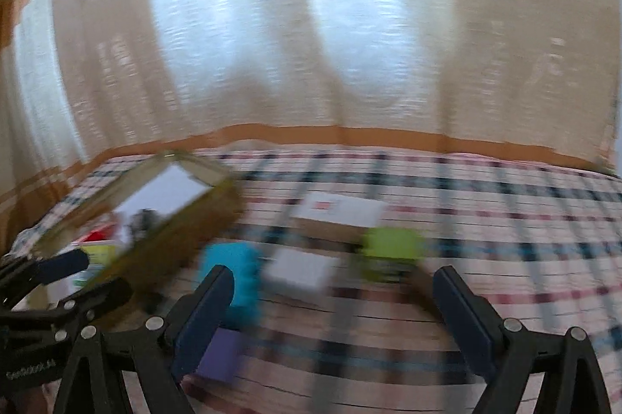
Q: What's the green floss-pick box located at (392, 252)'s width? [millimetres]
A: 43 millimetres wide.
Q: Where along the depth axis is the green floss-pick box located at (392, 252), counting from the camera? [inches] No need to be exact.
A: It's about 7 inches away.
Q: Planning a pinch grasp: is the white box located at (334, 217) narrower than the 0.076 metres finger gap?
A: yes
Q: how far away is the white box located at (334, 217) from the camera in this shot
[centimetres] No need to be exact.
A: Depth: 23 centimetres.
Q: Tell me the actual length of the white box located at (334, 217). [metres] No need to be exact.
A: Looks like 0.08 metres.
